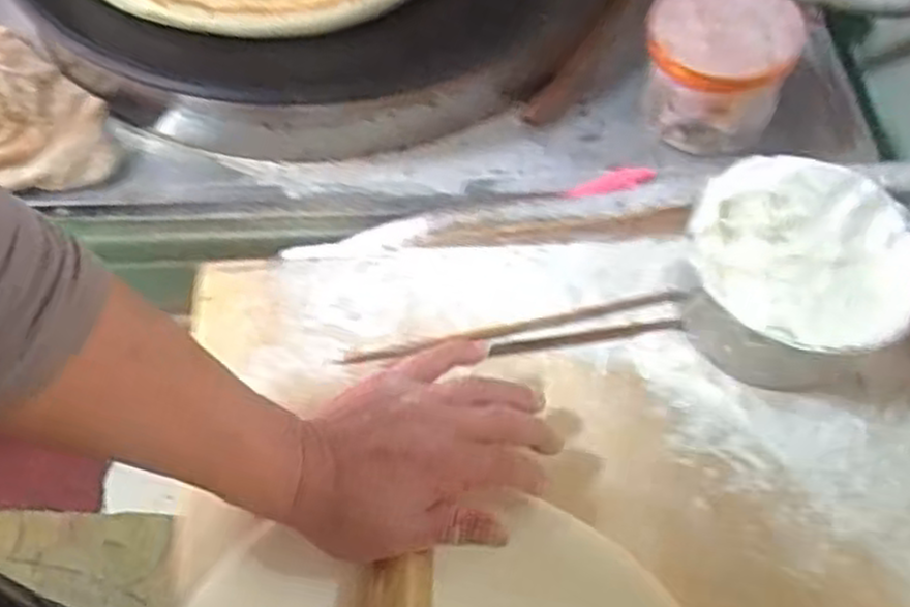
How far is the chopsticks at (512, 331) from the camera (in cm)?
53.2
